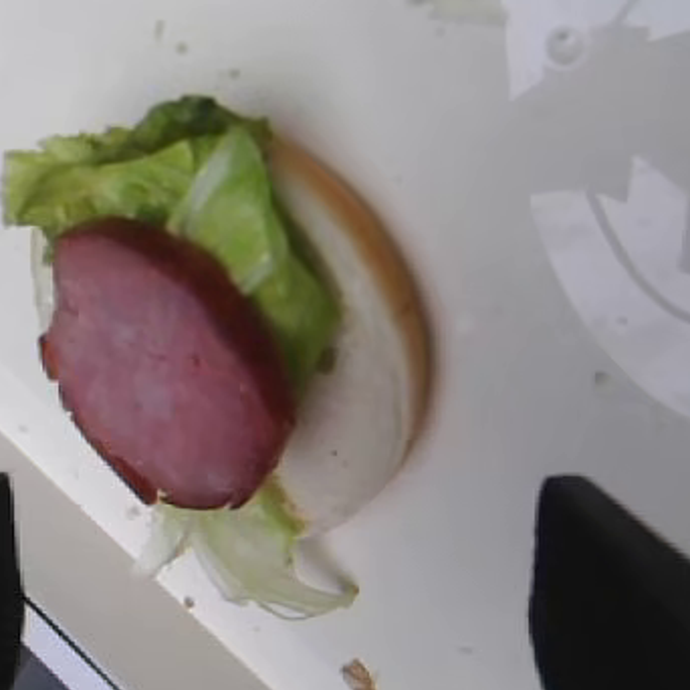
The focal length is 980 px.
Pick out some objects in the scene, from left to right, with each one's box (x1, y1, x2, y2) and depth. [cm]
- green lettuce leaf: [2, 97, 339, 393], 17.1 cm
- white bread bun: [32, 139, 430, 535], 19.1 cm
- red sausage slice: [42, 218, 295, 508], 17.7 cm
- green lettuce leaf: [135, 484, 357, 619], 21.2 cm

